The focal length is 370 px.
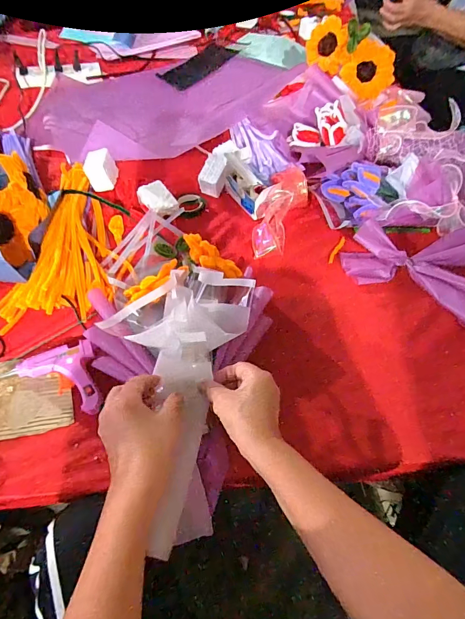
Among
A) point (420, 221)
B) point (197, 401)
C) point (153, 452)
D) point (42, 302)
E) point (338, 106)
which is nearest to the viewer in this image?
point (153, 452)

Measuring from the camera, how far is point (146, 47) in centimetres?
101.7

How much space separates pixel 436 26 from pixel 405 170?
0.824 metres

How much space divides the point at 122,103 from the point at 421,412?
0.931m

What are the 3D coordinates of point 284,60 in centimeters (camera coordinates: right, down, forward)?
(14.7, -70.8, 105.0)

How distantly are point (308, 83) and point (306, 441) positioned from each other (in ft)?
2.359

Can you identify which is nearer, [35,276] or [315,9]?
[35,276]

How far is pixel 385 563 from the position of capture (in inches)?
11.40

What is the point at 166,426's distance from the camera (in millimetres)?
384

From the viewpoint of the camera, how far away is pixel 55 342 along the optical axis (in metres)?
0.547

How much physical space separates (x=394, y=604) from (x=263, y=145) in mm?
729

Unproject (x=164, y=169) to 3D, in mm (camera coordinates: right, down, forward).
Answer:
(-141, -290, 765)

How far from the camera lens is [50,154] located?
79.5 centimetres

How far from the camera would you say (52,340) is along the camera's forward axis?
54.5 centimetres

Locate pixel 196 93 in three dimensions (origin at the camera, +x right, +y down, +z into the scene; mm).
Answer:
(-91, -547, 934)

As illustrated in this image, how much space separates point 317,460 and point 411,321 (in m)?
0.266

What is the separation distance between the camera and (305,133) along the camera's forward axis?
77.8 centimetres

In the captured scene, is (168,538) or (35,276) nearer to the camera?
(168,538)

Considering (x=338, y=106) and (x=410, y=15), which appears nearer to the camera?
(x=338, y=106)

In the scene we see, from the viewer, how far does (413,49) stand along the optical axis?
119.0 centimetres

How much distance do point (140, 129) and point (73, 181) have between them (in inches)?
10.23

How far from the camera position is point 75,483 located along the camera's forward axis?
0.446 m

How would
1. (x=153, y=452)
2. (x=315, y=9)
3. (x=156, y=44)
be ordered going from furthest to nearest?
(x=315, y=9) > (x=156, y=44) > (x=153, y=452)
